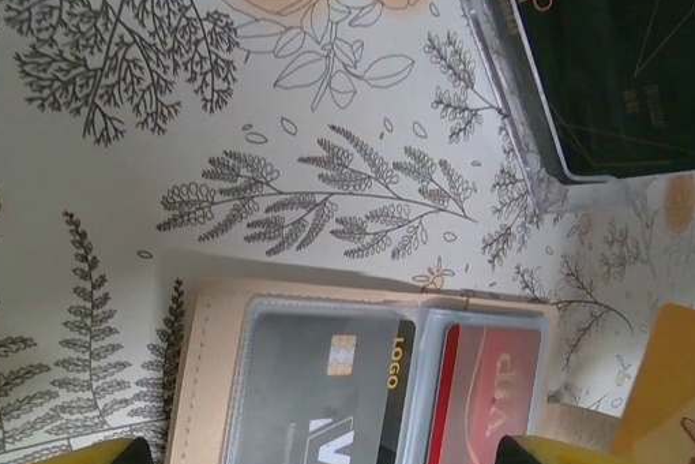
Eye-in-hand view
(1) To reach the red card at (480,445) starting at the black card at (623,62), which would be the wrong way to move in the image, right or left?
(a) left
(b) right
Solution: (b) right
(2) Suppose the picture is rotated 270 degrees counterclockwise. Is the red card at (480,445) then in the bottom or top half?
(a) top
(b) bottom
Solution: (b) bottom
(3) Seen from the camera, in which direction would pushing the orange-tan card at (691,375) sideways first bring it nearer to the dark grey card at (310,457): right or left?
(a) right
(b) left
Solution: (b) left
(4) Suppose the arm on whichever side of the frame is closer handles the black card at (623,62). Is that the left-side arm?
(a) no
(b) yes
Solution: (a) no
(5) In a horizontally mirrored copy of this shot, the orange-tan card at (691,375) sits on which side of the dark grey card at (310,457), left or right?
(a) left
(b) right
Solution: (a) left
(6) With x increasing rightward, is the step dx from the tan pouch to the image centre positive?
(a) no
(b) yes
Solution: (b) yes
